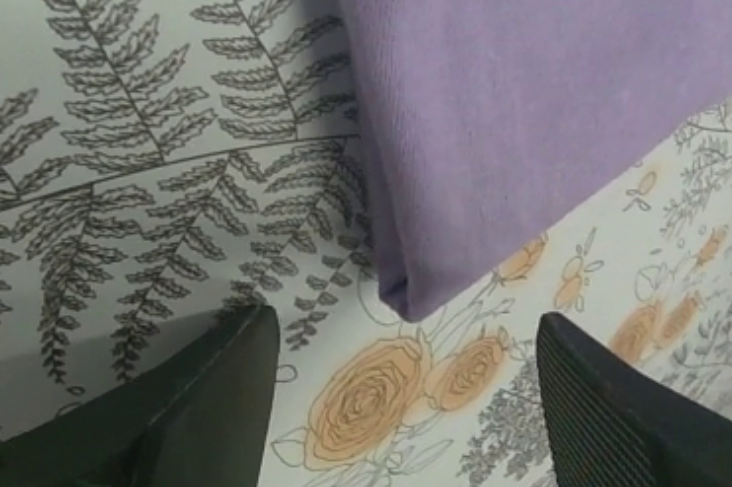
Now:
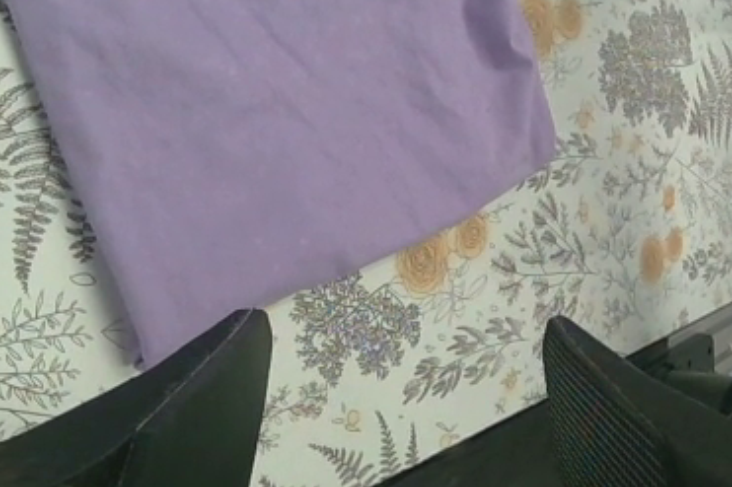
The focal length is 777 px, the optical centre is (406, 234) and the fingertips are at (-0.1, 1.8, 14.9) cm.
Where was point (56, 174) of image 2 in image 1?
[319, 213]
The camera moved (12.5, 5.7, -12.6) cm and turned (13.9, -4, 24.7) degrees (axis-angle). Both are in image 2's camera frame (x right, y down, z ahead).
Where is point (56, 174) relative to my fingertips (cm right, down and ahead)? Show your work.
In image 1: (319, 213)
Lens distortion: small
Without the rotation = (319, 213) rotated by (-13.9, 4, -24.7) degrees = (411, 426)
Parallax in x = 411 - 56 = 355 px
Pixels from centre = 411 - 406 = 5 px
Depth = (focal length * move right - pixels from centre * move ahead) / parallax = (777 * 12.5 - 5 * (-12.6)) / 355 = (9712.5 - (-63)) / 355 = 9775.5 / 355 = 27.5 cm
Right of the camera = (x - centre x) * depth / focal length = (56 - 406) * 27.5 / 777 = -12.4 cm
Down from the camera = (y - centre y) * depth / focal length = (174 - 234) * 27.5 / 777 = -2.1 cm
From the fingertips = (right, down, depth) - fingertips = (-12.4, -2.1, 27.5) - (-0.1, 1.8, 14.9) = (-12.3, -3.9, 12.6) cm
Between the fingers? no
